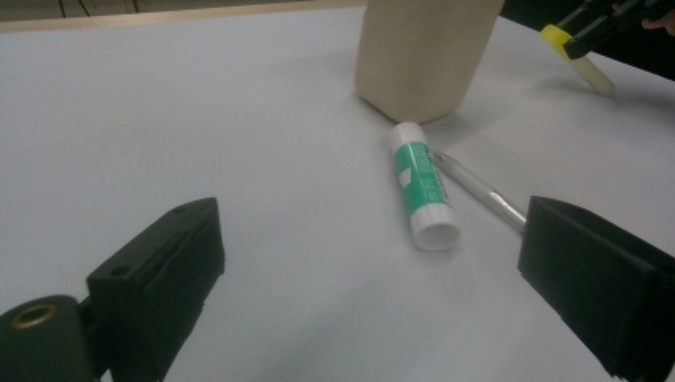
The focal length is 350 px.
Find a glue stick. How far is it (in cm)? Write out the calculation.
Pixel: (432, 218)
Opposite edges: (403, 192), (440, 181)
Size in the image = √((440 − 403)² + (192 − 181)²) = 39 px
Physical size ≈ 2.2 cm
Depth = focal length × physical size ÷ size in the image = 350 × 2.2 ÷ 39 = 19.7 cm
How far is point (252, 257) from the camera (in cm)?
18.0
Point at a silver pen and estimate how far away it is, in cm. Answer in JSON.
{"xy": [467, 179], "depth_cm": 23.7}
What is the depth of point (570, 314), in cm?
7.7
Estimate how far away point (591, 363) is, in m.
0.161
